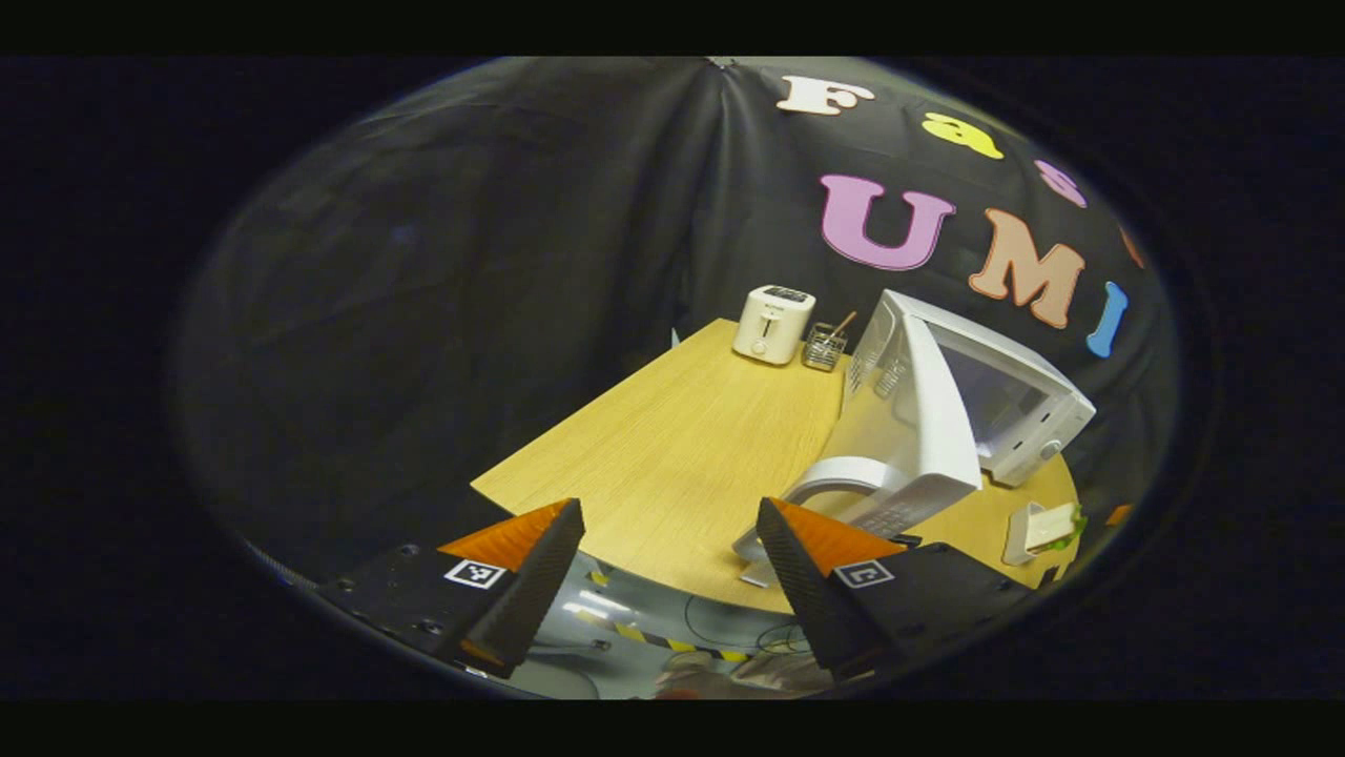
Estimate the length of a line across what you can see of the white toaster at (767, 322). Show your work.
True span ≈ 13.0 cm
Edges: (740, 314), (803, 334)
Apparent span = √((803 - 740)² + (334 - 314)²) = 66 px
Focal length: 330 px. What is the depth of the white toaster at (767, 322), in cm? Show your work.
Depth = focal length × true span / apparent span = 330 × 13.0 / 66 = 65.0 cm
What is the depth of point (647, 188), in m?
0.601
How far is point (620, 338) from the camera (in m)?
0.760
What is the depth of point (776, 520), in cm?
12.3
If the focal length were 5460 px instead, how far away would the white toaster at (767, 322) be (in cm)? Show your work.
Depth = focal length × true span / apparent span = 5460 × 13.0 / 66 = 1075.5 cm
